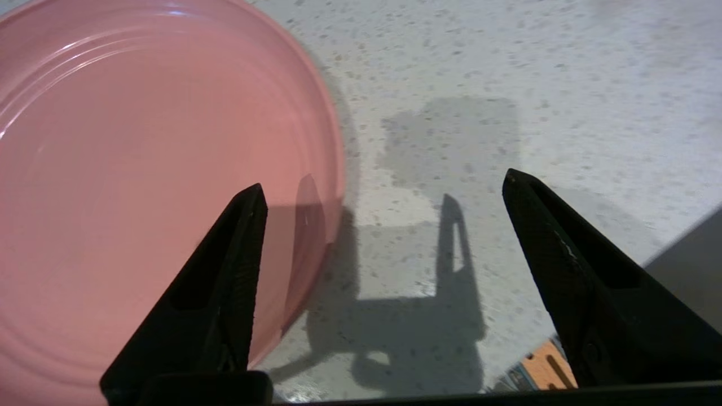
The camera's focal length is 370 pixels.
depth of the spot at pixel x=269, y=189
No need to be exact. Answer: Approx. 7 inches
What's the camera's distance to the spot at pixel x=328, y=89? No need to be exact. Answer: Approx. 8 inches
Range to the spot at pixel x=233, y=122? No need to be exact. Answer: Approx. 7 inches
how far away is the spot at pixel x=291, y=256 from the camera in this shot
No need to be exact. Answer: Approx. 7 inches
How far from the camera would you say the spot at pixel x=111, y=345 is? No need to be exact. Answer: Approx. 6 inches
